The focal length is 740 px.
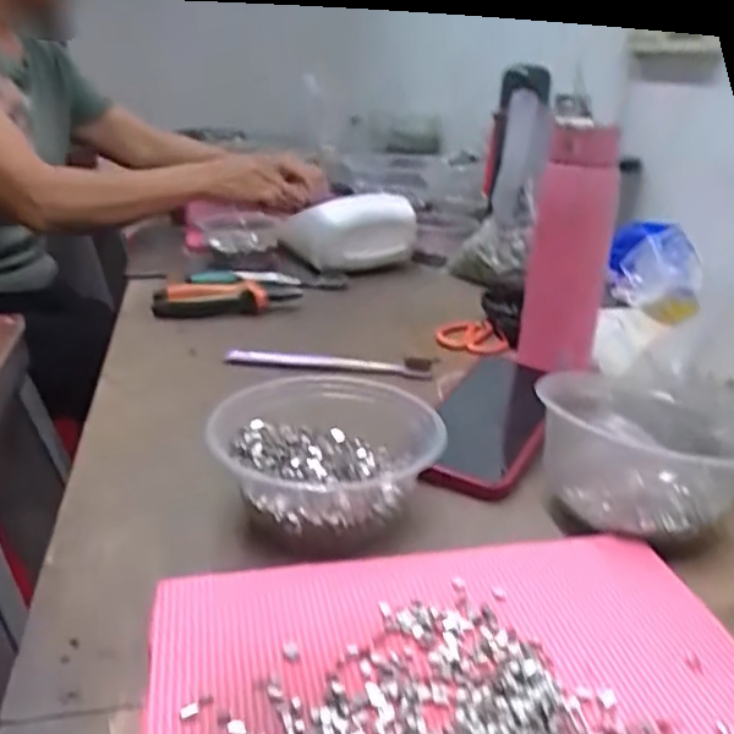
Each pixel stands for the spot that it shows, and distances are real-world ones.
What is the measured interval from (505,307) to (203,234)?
0.425 m

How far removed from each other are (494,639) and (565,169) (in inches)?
14.84

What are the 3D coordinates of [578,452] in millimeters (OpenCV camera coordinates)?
(146, 59, 511)

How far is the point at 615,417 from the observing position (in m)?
0.540

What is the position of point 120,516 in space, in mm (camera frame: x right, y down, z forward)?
(-148, 90, 443)

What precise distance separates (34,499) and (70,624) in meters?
0.724

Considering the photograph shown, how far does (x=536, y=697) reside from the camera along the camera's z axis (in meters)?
0.307

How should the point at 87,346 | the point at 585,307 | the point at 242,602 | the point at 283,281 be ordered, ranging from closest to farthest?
the point at 242,602
the point at 585,307
the point at 283,281
the point at 87,346

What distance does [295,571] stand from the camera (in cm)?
38.2

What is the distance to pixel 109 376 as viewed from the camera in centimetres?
61.9

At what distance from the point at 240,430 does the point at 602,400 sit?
27.3cm

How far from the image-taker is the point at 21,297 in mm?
1124

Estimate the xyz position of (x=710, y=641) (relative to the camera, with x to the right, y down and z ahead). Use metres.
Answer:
(0.162, 0.130, 0.349)

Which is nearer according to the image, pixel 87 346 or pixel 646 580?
pixel 646 580

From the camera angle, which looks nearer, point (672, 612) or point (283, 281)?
point (672, 612)

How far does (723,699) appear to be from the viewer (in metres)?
0.319

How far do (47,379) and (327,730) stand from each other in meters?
0.882

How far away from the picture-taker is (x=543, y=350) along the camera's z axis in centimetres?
63.5

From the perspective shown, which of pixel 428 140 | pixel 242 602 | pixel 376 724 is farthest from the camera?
pixel 428 140

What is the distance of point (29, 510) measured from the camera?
1.034 m

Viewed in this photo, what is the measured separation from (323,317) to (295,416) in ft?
1.202

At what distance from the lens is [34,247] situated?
1.097 meters

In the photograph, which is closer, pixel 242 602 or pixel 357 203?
pixel 242 602
